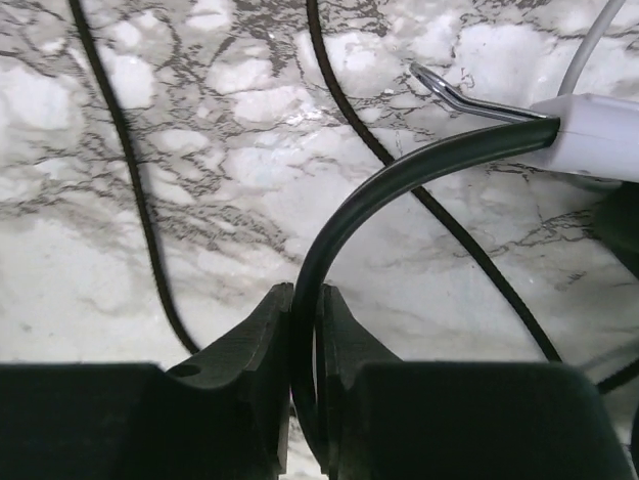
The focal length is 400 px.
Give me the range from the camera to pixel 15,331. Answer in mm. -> 212 millimetres.
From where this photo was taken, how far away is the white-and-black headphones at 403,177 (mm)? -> 106 millimetres.
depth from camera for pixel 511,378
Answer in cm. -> 3.3 centimetres.
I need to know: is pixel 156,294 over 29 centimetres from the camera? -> No.
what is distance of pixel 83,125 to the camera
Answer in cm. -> 17.5 centimetres.
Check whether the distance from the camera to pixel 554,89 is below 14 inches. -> Yes.
